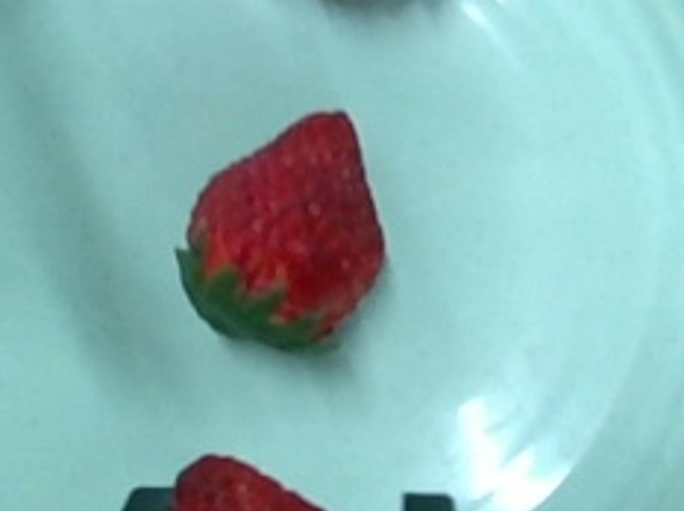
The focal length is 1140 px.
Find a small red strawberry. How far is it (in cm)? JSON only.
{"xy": [283, 254], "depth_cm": 17.2}
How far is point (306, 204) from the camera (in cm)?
17.5
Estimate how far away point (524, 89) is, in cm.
19.5
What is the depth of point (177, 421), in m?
0.198
